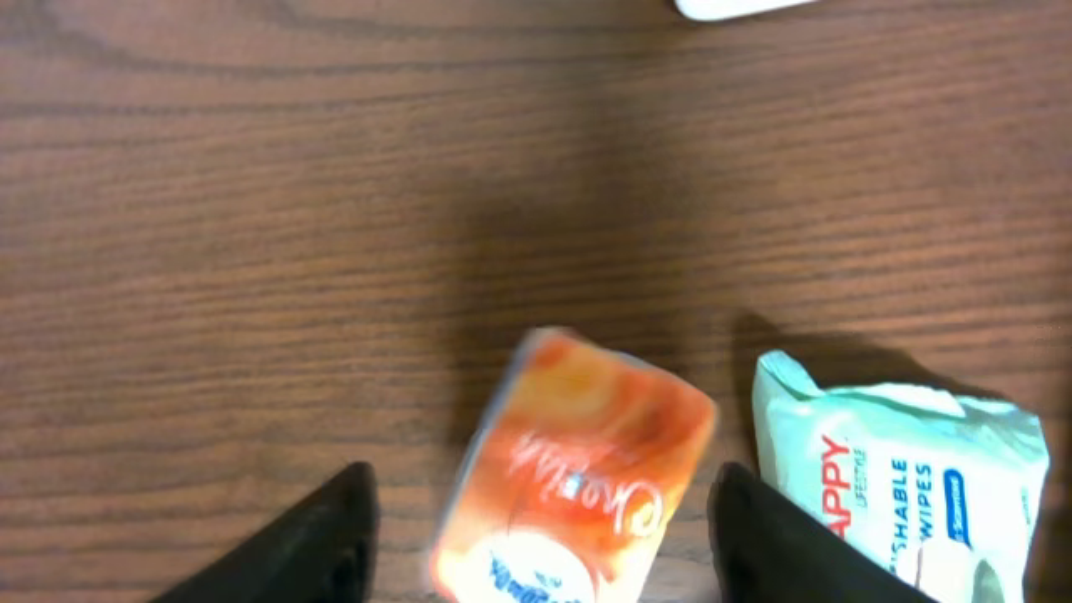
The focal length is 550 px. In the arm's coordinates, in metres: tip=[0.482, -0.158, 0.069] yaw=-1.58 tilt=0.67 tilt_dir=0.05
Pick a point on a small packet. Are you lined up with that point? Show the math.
Small packet: at (590, 443)
Where the gripper would land if lowered vertically: (542, 474)
Offset right in the image ~ 0.012 m
Offset up in the image ~ 0.008 m
Image right, in the arm's axes = (cos(yaw), sin(yaw)) = (cos(-1.58), sin(-1.58)) = (-0.009, -1.000)
Image up, in the arm's axes = (-sin(yaw), cos(yaw)) = (1.000, -0.009)
Move = offset right * image right + offset up * image up = 0.012 * (-0.009, -1.000) + 0.008 * (1.000, -0.009) = (0.008, -0.012) m
Target = tip + move = (0.482, -0.158) + (0.008, -0.012) = (0.490, -0.170) m
Length of the move = sqrt(0.008**2 + (-0.012)**2) = 0.014 m
Lined up (within 0.02 m)? 0.014 < 0.02, so yes
